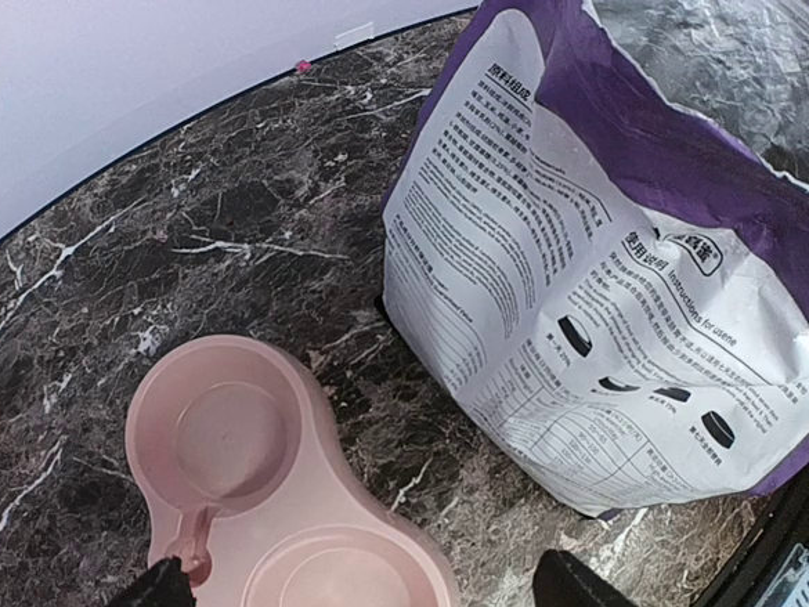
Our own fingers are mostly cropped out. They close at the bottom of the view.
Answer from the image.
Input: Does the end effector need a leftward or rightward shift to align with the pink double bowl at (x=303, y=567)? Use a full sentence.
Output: To line up with the pink double bowl at (x=303, y=567), the gripper must shift left.
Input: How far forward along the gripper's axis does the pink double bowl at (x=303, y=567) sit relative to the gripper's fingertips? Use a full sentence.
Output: Depth-wise, along the approach, the pink double bowl at (x=303, y=567) lies in front of the fingers by 150 millimeters.
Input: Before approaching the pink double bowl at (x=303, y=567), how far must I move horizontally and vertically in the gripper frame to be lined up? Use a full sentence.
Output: The in-plane displacement from the gripper axis to the pink double bowl at (x=303, y=567) amounts to 39 millimeters left and 188 millimeters down.
